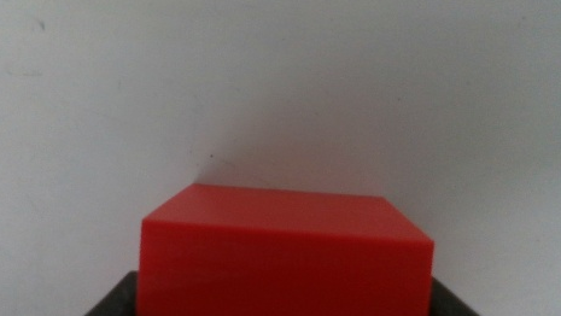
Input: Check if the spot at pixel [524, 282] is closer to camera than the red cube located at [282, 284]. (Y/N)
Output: N
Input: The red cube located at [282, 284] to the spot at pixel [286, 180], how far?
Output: about 4.3 centimetres
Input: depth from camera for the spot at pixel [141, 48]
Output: about 13.2 centimetres
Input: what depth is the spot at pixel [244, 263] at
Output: about 9.4 centimetres
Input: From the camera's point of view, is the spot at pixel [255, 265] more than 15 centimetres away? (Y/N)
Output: N
